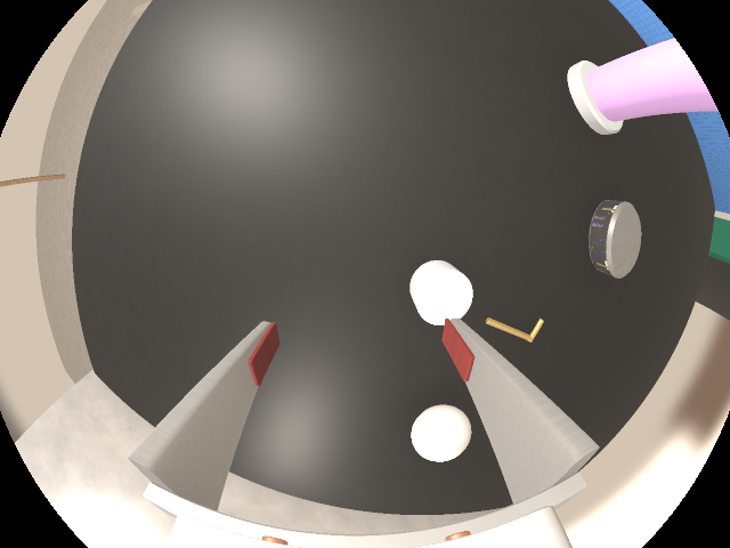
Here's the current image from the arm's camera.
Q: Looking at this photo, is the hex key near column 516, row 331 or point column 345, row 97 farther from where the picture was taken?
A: the hex key near column 516, row 331
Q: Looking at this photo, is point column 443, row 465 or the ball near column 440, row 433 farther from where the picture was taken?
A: point column 443, row 465
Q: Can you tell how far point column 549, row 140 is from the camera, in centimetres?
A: approximately 16 centimetres
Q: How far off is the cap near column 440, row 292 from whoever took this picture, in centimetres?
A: approximately 17 centimetres
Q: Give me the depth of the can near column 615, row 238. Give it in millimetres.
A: approximately 147 millimetres
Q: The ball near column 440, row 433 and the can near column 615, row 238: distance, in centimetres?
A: approximately 26 centimetres
